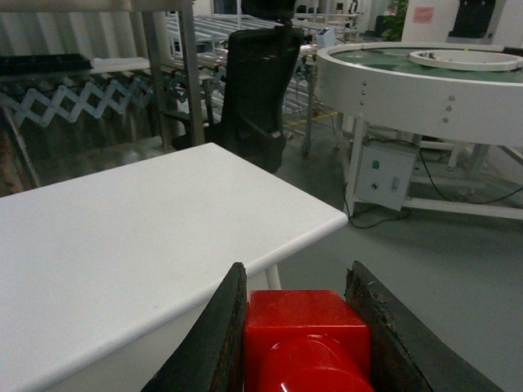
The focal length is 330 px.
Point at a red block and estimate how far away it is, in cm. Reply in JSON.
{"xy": [306, 336], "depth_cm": 7.8}
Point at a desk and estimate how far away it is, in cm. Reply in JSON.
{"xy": [123, 246], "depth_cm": 54.2}
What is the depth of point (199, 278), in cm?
47.6
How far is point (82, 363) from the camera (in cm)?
37.1
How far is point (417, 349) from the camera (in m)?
0.066
